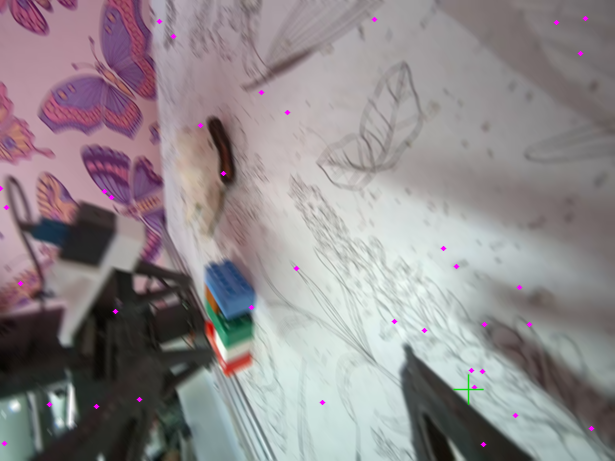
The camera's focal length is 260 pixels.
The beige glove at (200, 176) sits 27.1cm from the gripper's fingertips.
